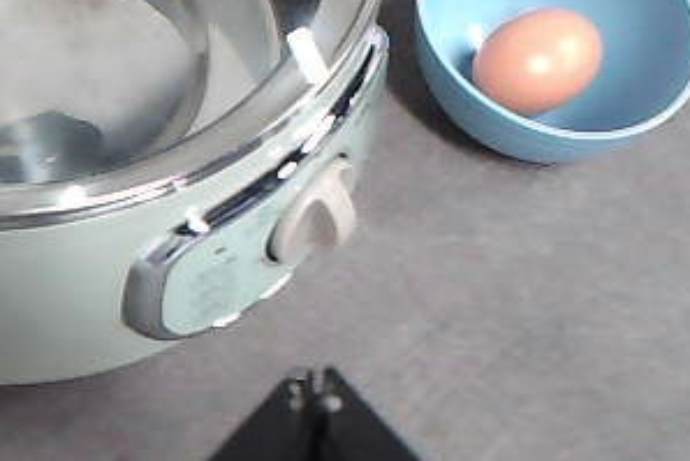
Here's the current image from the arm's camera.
The brown egg at pixel [536, 63] is how far from the camera in cm? Answer: 42.0 centimeters, roughly.
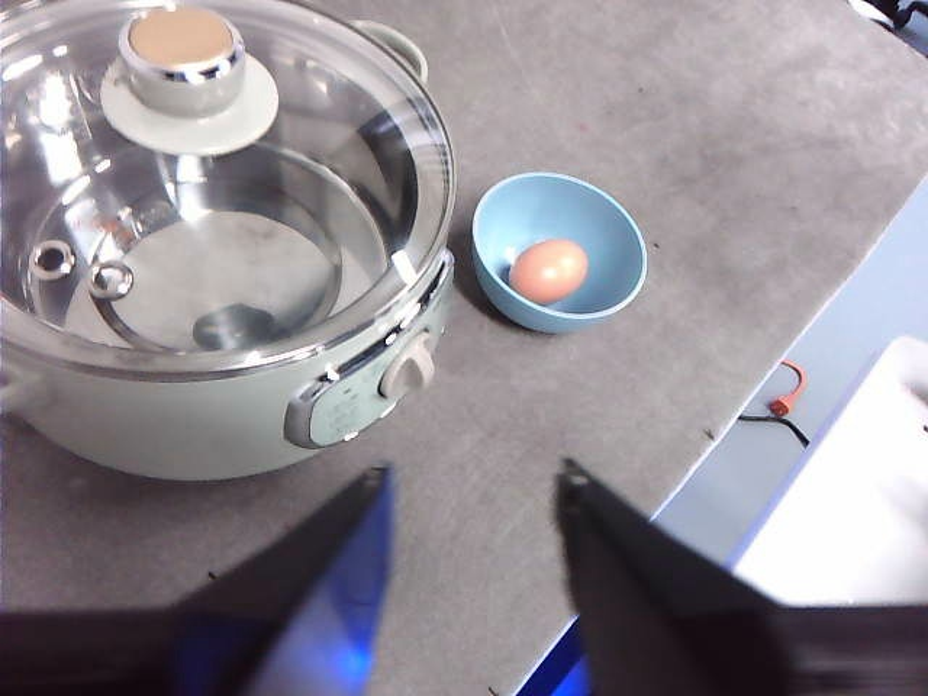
The egg at pixel [548, 271] is how far from the camera in cm? Answer: 42.5 centimeters, roughly.
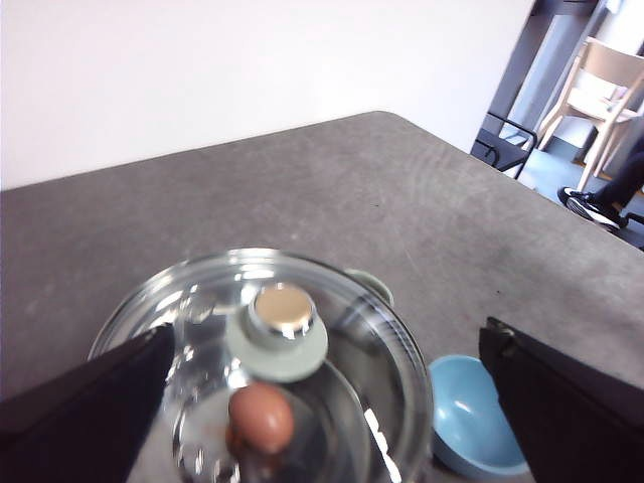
The brown egg at pixel [260, 413] is how far from the camera in cm? Answer: 36.2 centimeters, roughly.
